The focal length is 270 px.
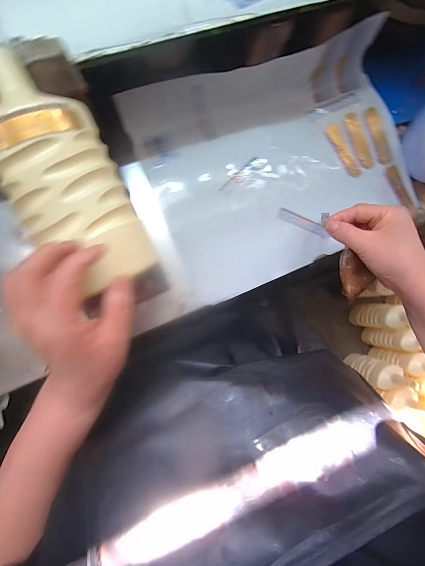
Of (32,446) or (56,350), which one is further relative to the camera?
(32,446)

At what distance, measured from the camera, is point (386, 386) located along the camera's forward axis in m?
0.781

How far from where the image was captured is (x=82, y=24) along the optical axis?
0.287m

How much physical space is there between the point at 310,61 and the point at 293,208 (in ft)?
0.725

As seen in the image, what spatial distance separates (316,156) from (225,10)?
0.746 feet

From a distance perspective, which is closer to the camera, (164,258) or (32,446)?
(32,446)

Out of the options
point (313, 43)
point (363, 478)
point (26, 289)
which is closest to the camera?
point (363, 478)

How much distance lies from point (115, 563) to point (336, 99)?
61.1 centimetres

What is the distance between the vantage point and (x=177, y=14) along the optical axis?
0.941ft

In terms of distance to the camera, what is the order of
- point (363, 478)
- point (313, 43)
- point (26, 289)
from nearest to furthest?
point (363, 478)
point (26, 289)
point (313, 43)

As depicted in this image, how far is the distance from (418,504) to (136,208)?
0.397 meters

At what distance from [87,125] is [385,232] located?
328 millimetres

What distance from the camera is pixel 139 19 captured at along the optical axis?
29.0 centimetres

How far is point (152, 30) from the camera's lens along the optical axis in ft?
0.941

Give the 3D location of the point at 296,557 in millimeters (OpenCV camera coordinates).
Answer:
(46, 150, 146)

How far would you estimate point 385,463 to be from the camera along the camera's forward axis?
18.2 cm

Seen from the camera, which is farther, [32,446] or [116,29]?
[116,29]

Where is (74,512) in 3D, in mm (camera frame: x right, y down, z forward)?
(-101, 168, 196)

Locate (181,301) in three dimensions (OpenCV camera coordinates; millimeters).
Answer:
(-44, 27, 388)

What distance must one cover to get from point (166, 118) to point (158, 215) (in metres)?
0.140

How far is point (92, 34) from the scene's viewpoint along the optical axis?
11.23 inches

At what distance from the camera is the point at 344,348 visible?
38.21 inches

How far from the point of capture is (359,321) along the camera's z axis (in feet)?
3.063
